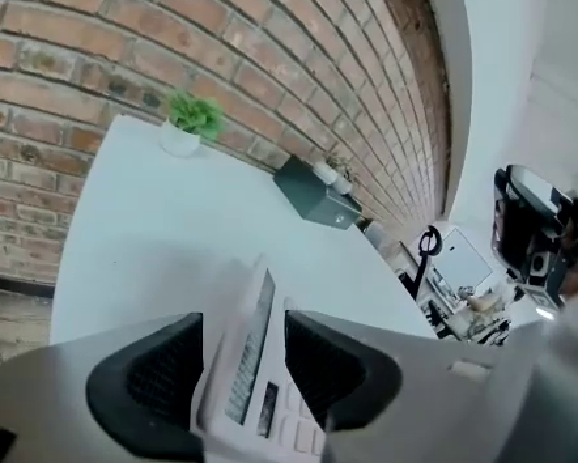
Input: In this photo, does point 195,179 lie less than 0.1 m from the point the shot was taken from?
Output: no
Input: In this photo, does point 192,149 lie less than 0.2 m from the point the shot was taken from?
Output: no
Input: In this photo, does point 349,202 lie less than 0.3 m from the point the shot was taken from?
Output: no
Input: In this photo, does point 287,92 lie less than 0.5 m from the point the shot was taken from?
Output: yes
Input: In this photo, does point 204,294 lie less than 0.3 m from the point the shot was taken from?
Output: yes
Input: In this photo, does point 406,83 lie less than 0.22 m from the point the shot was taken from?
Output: no
